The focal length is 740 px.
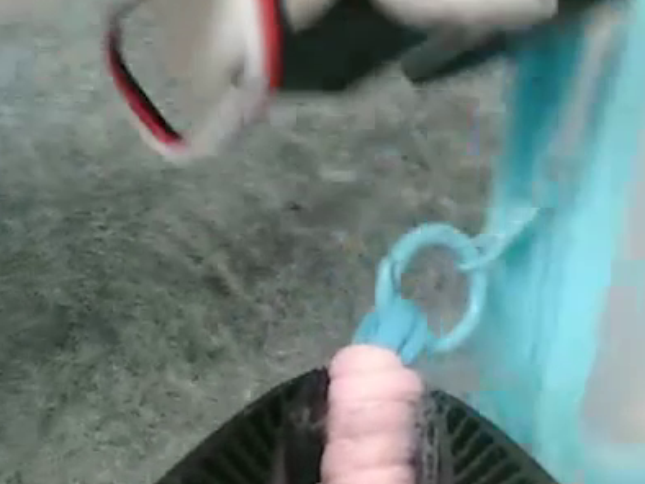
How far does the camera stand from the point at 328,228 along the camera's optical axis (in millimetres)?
246

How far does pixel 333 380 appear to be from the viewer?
0.437ft

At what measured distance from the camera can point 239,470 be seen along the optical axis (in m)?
0.107

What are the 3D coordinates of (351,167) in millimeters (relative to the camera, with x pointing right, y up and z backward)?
(10, 25, -252)

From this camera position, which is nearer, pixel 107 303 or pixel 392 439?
pixel 392 439

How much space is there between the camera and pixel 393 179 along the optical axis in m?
0.253

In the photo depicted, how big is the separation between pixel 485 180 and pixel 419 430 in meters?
0.146

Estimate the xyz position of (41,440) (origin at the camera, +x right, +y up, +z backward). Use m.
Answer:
(-0.080, -0.058, -0.223)

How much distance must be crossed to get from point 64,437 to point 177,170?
0.087 m

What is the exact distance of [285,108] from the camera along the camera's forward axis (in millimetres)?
254

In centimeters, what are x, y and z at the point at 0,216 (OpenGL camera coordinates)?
(-9.5, 0.7, -23.6)

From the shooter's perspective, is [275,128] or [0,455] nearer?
[0,455]

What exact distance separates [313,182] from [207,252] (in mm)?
42

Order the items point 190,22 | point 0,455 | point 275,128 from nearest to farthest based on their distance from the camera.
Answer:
point 190,22 < point 0,455 < point 275,128

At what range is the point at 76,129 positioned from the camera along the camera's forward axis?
0.803 feet

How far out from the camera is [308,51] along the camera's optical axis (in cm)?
10.1

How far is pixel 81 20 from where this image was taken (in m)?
0.253

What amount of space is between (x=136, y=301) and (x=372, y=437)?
129 millimetres

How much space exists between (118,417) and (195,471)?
0.131m

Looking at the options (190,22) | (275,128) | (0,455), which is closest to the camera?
(190,22)

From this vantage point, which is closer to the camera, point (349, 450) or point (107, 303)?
point (349, 450)

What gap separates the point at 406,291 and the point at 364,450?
125 mm

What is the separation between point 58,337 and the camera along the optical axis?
0.753 ft
